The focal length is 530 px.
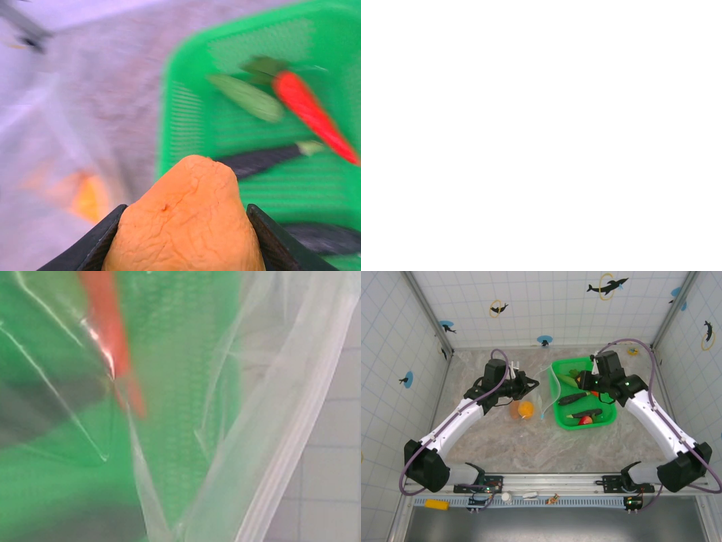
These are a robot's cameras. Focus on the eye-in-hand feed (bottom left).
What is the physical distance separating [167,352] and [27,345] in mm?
122

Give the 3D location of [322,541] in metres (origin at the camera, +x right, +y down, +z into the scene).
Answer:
(0.205, 0.194, 0.738)

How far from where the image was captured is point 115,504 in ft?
1.404

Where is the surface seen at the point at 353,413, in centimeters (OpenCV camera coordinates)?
(24.6, 1.0, 74.3)

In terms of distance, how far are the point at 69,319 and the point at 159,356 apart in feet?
0.275

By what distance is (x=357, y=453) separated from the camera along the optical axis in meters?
0.732

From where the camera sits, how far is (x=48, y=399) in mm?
389

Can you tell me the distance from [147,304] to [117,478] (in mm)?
146

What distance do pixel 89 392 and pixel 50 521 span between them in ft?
0.342

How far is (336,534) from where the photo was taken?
729 millimetres

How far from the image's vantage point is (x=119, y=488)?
438 mm

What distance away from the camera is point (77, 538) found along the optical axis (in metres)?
0.392

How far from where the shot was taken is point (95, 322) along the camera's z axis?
423 millimetres

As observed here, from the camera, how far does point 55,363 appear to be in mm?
396

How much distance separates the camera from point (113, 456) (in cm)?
44.0

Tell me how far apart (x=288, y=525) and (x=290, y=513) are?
0.018 metres

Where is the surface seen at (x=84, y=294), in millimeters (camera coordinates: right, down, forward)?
(-73, -84, 415)
